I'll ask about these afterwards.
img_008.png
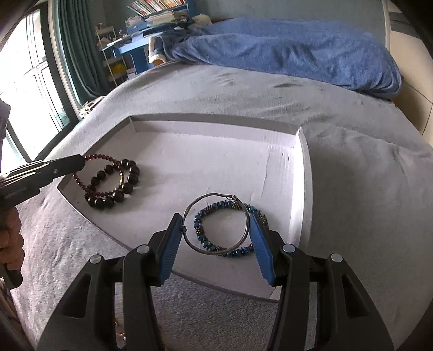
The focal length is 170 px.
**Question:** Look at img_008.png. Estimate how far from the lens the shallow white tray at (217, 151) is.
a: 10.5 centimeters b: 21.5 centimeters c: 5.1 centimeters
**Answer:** b

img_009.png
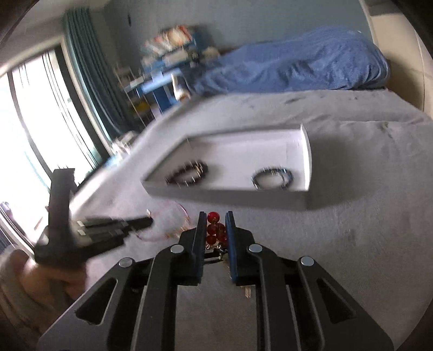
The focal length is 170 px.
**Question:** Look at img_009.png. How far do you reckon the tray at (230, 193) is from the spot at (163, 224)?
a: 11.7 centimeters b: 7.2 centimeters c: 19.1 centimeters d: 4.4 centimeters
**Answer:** a

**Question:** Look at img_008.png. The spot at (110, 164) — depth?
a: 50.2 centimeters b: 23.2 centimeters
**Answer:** b

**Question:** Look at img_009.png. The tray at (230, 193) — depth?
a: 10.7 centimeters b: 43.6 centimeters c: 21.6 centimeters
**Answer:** c

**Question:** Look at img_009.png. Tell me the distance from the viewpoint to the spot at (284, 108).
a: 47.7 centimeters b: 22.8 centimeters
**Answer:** a

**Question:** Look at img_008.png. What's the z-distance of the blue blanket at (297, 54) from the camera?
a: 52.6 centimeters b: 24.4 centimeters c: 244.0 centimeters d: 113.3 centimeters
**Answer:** a

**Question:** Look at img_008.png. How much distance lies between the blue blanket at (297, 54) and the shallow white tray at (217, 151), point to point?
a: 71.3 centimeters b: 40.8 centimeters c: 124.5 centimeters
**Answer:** a

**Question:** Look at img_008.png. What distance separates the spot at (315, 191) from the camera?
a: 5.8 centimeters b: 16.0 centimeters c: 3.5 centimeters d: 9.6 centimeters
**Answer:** b

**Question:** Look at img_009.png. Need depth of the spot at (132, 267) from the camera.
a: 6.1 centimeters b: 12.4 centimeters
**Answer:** a

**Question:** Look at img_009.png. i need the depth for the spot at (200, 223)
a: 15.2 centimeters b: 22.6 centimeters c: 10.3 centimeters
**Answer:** c

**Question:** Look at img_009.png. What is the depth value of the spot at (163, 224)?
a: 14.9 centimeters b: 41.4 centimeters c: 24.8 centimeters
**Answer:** c

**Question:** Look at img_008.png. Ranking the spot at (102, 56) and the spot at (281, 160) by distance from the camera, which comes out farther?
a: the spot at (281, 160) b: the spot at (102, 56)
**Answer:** b

